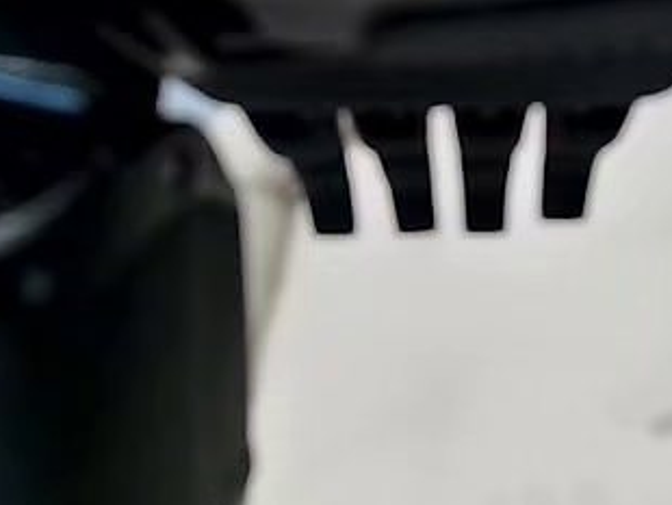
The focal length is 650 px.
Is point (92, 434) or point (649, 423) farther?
point (649, 423)

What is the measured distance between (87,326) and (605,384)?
0.323 metres

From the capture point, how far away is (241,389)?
9.6cm

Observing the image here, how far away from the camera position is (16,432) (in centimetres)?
7.2

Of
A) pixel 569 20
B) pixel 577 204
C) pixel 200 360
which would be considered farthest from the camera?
pixel 577 204

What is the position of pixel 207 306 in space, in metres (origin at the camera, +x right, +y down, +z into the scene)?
(-0.015, 0.006, 0.084)

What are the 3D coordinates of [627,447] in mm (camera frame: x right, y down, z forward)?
(144, 98, 308)

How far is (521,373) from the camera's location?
1.327ft

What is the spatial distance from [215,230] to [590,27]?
0.161 feet

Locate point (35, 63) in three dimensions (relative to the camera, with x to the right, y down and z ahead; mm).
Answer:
(-28, -18, 70)

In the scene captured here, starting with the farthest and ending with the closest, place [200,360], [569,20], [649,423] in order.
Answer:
[649,423] → [200,360] → [569,20]

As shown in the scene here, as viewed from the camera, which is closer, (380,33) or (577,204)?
(380,33)

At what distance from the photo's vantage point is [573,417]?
34.8 centimetres

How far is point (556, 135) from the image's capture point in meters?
0.103

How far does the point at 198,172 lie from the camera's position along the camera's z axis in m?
0.078

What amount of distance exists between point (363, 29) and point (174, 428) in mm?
51

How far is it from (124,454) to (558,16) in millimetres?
65

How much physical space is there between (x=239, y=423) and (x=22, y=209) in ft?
0.145

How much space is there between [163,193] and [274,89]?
17mm

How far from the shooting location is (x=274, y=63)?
7.1cm

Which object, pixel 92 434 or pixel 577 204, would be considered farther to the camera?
pixel 577 204

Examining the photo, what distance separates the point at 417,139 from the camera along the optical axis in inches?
4.06

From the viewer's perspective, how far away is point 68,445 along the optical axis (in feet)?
0.244
